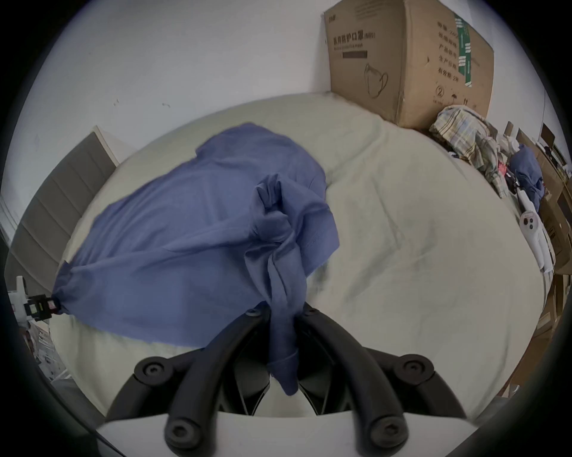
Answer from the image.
Input: distance camera the spot at pixel [343, 231]
Output: Its depth is about 0.168 meters.
Input: Find the distance between the spot at pixel [331, 164] and the camera.
Output: 0.240 meters or so.
Input: How far away does the spot at pixel [393, 150] sit from the point where this was shot?
Output: Somewhere near 0.256 meters.
Input: What is the distance between the camera and the spot at pixel [325, 115]?
Output: 0.404 meters, roughly.
